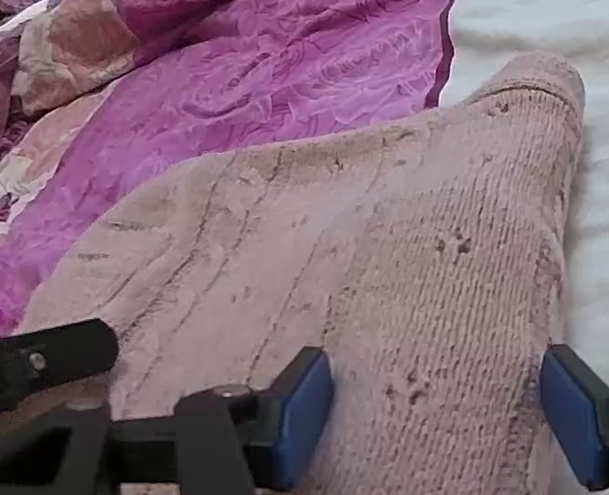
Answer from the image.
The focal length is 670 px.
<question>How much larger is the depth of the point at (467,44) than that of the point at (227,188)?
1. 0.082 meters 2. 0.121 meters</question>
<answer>2. 0.121 meters</answer>
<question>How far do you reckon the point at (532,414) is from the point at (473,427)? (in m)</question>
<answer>0.013 meters</answer>
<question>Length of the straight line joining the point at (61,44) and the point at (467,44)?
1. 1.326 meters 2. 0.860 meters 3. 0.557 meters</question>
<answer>3. 0.557 meters</answer>
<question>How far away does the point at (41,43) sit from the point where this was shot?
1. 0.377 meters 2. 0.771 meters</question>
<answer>2. 0.771 meters</answer>
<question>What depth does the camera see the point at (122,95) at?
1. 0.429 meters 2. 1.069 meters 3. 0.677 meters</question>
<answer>3. 0.677 meters</answer>
